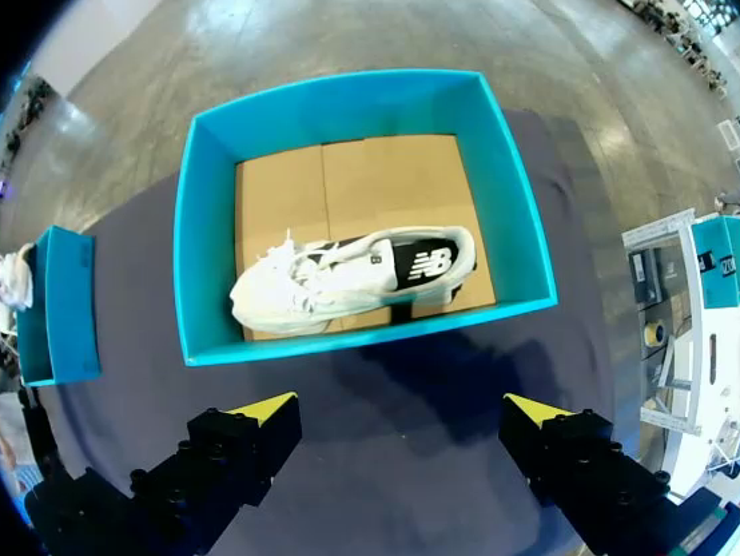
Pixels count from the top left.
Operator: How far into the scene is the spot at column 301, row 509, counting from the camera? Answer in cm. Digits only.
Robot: 32.4
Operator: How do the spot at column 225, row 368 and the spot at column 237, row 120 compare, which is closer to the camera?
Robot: spot at column 237, row 120
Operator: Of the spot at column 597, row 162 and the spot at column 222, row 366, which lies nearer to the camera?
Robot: spot at column 222, row 366
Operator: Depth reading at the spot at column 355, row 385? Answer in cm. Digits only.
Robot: 35.3
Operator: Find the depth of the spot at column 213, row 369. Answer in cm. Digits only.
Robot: 35.8
